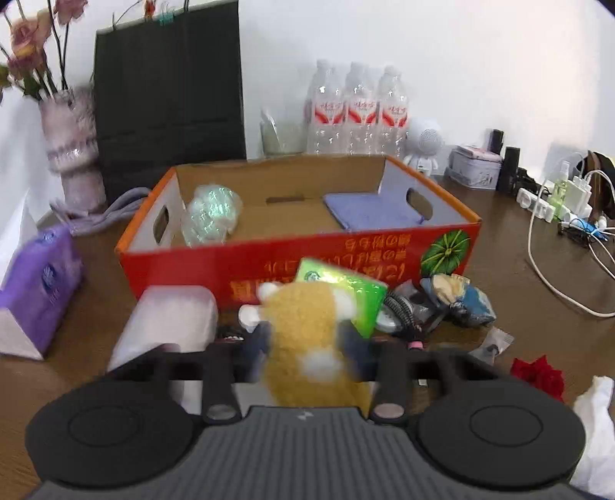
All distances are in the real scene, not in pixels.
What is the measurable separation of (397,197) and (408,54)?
0.32m

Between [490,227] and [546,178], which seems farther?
[546,178]

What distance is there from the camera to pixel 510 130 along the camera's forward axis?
532 mm

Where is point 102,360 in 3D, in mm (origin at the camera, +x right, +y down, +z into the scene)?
(-169, 84, 182)

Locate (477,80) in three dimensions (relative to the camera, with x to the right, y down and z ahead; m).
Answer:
(0.378, -0.392, 0.462)

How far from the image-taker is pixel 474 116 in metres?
0.51

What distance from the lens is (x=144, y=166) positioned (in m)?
0.39

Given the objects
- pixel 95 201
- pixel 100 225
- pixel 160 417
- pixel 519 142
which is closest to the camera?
pixel 160 417

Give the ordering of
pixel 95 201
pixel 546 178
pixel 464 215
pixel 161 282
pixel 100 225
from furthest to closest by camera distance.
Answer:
pixel 546 178 → pixel 95 201 → pixel 100 225 → pixel 464 215 → pixel 161 282

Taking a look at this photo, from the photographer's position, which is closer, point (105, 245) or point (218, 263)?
point (218, 263)

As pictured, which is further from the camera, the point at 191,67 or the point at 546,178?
the point at 546,178

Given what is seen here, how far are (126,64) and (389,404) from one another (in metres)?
0.50

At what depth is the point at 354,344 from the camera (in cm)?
10.7

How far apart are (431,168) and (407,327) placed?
44.0 centimetres

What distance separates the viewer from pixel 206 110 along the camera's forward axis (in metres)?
0.36

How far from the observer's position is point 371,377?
0.09 m

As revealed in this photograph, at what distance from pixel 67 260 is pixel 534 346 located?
18.72 inches

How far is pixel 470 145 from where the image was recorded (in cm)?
55.1

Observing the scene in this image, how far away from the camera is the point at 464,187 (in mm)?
529

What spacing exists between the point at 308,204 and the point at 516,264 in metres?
0.30

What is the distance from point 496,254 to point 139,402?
0.39 meters

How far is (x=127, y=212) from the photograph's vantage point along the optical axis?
0.38m

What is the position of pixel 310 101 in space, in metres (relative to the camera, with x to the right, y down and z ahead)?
(0.007, -0.271, 0.446)
